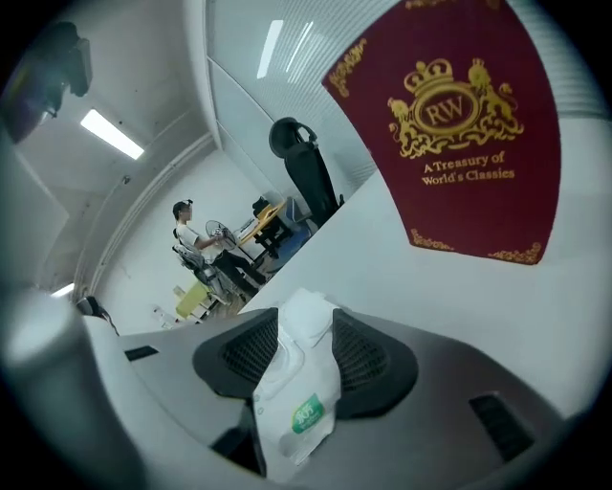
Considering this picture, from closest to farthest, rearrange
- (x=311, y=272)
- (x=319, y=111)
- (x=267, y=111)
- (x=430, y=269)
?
(x=430, y=269) < (x=311, y=272) < (x=319, y=111) < (x=267, y=111)

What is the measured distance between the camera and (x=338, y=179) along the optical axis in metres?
0.962

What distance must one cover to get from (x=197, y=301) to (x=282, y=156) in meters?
3.272

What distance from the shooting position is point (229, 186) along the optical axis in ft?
9.554

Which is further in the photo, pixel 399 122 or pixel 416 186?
pixel 416 186

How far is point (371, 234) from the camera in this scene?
257 mm

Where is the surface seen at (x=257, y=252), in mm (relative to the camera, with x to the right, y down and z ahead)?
(-1209, 315, 3451)

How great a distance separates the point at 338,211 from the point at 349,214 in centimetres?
6.6

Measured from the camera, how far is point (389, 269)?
0.178 meters

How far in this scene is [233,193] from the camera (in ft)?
9.750

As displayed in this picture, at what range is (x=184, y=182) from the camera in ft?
8.250

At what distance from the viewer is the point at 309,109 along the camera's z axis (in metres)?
0.644

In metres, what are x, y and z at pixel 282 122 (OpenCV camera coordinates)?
(-0.101, -0.488, 0.501)

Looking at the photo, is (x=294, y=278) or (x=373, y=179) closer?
(x=294, y=278)

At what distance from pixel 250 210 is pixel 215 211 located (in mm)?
778

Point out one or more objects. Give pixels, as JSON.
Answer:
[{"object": "pack", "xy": [301, 383]}]

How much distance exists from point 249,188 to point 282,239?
141.8 cm

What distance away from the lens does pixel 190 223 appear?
2700 mm
